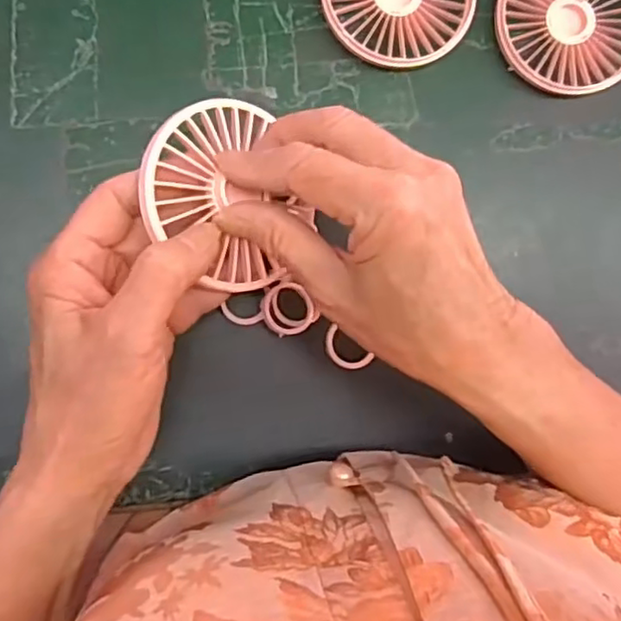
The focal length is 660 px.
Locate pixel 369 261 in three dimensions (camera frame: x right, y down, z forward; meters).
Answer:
(0.022, -0.019, 0.250)

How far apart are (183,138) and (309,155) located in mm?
65

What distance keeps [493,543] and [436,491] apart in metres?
0.033

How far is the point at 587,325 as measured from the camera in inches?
15.38

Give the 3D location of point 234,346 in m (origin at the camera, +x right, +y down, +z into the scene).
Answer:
(-0.042, 0.018, 0.361)

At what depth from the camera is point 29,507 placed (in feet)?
0.825

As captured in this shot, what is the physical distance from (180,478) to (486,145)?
0.251m

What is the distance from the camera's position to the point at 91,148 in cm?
34.0

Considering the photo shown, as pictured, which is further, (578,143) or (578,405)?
(578,143)

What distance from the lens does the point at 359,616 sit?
0.226m

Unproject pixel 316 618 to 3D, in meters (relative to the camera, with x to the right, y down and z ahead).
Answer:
(0.001, 0.096, 0.226)

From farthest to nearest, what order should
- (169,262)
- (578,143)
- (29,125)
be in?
(578,143)
(29,125)
(169,262)

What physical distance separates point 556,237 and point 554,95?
0.274 feet

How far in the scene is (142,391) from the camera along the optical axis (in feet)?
0.838

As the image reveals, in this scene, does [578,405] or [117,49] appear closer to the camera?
[578,405]

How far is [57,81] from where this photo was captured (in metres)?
0.337

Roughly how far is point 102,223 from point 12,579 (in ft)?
0.452

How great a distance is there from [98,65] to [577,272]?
0.964 ft

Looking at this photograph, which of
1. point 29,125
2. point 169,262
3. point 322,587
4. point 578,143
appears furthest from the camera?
point 578,143

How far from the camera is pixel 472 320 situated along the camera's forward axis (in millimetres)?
258

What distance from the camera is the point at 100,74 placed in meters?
0.341

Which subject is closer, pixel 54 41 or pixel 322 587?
pixel 322 587

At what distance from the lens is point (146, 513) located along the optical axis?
1.189 feet
